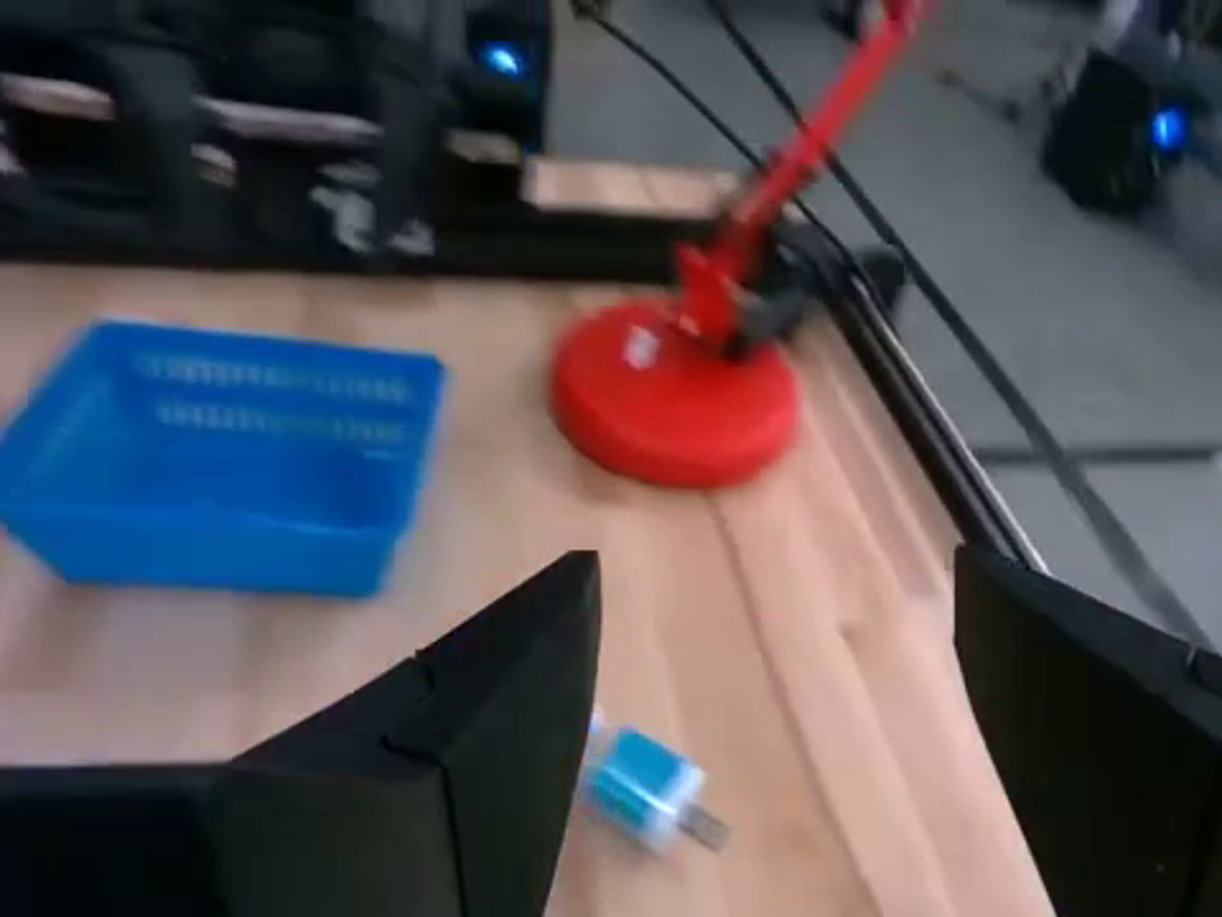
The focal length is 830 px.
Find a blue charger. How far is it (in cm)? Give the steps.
Pixel: (647, 783)
Endpoints: (626, 835), (677, 750)
Apparent size = sqrt((677 - 626)^2 + (835 - 750)^2) = 99 px
Physical size: about 3.4 cm
Distance from the camera = focal length * physical size / apparent size = 830 * 3.4 / 99 = 28.5 cm
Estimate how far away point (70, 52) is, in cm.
27.1
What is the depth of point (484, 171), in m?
0.354
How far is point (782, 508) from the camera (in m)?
0.447
